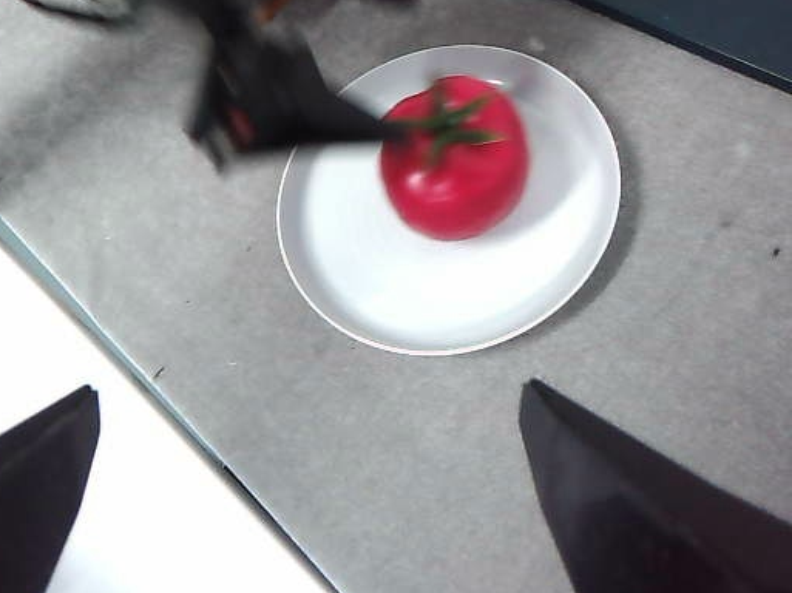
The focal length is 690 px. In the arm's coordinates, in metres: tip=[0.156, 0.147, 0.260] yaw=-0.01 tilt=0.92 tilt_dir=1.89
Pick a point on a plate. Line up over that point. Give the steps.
Plate: at (422, 301)
Where the gripper would land: (508, 529)
Offset right in the image ≈ -0.030 m
Offset up in the image ≈ 0.113 m
Image right, in the arm's axes = (cos(yaw), sin(yaw)) = (cos(-0.01), sin(-0.01)) = (1.000, -0.010)
Image up, in the arm's axes = (-sin(yaw), cos(yaw)) = (0.010, 1.000)
Move = offset right × image right + offset up × image up = -0.030 × (1.000, -0.010) + 0.113 × (0.010, 1.000) = (-0.029, 0.113) m
Goal = tip + move = (0.156, 0.147) + (-0.029, 0.113) = (0.127, 0.260) m
Length of the move = √((-0.029)² + 0.113²) = 0.117 m
Lined up before moving (within 0.02 m)? 0.117 ≥ 0.02, so no
